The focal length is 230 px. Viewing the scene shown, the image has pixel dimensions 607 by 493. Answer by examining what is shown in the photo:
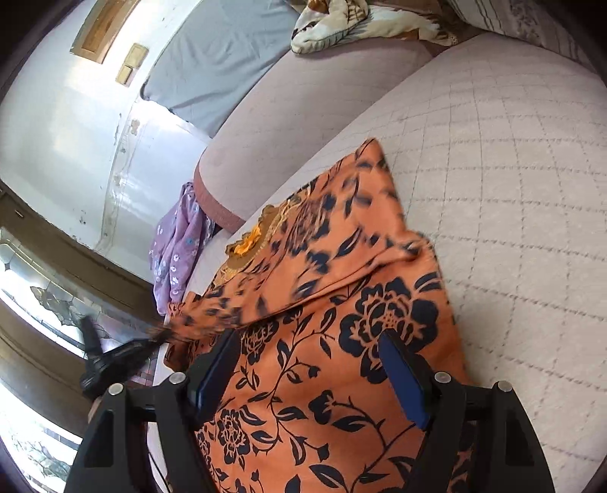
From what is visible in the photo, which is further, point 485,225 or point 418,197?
point 418,197

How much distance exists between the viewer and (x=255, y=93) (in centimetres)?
43.6

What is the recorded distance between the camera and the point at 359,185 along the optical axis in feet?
0.73

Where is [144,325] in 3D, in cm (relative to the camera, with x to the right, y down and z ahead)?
(-90.0, 32.6, 104.5)

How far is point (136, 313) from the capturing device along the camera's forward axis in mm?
1035

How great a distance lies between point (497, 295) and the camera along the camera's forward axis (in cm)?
10.1

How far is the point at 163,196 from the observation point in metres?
0.86

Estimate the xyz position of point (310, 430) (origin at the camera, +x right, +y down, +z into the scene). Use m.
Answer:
(0.003, 0.120, 0.141)

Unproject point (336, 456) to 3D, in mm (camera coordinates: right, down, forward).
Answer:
(19, 125, 116)

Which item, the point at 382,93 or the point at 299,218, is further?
the point at 382,93

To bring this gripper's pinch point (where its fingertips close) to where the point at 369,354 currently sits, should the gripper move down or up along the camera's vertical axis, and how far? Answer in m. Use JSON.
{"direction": "down", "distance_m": 0.023}

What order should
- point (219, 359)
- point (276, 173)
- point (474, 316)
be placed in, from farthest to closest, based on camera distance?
1. point (276, 173)
2. point (474, 316)
3. point (219, 359)

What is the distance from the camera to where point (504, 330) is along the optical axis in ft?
0.29

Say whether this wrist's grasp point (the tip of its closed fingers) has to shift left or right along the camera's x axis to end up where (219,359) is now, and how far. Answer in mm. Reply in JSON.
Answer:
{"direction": "left", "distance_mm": 37}

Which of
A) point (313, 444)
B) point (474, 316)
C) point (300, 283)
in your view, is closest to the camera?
point (474, 316)

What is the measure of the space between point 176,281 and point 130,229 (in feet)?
2.14

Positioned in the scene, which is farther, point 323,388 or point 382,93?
point 382,93

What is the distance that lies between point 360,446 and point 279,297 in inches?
6.37

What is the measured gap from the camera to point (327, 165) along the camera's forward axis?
35.9 cm

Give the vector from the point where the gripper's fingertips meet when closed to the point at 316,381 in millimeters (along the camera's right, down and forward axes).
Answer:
(6, 53, 37)

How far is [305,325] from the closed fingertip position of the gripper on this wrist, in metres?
0.08

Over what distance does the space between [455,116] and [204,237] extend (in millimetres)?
717

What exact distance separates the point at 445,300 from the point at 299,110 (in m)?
0.46

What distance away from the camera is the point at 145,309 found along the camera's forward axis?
1.09 m

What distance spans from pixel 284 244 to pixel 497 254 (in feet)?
0.78

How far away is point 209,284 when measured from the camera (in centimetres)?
49.9

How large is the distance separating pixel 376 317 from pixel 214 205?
55.9 centimetres
